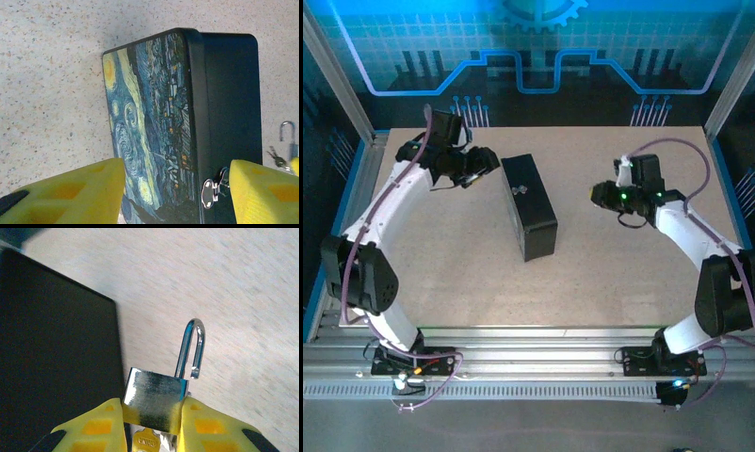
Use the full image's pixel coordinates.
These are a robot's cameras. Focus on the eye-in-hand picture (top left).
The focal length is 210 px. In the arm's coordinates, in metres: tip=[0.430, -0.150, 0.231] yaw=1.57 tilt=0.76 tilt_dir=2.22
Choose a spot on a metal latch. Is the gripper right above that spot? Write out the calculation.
Metal latch: at (209, 194)
Spot straight below the gripper: (75, 114)
Offset right in the image ≈ 0.057 m
Offset up in the image ≈ -0.044 m
Image right, in the arm's axes = (cos(yaw), sin(yaw)) = (cos(1.57), sin(1.57)) = (0.001, 1.000)
Image up, in the arm's axes = (-sin(yaw), cos(yaw)) = (-1.000, 0.001)
Move = offset right × image right + offset up × image up = 0.057 × (0.001, 1.000) + (-0.044) × (-1.000, 0.001) = (0.044, 0.057) m
Goal = tip + move = (0.430, -0.150) + (0.044, 0.057) = (0.474, -0.093) m
Length of the move = √(0.044² + 0.057²) = 0.072 m
Lined up (within 0.02 m)? 0.072 ≥ 0.02, so no
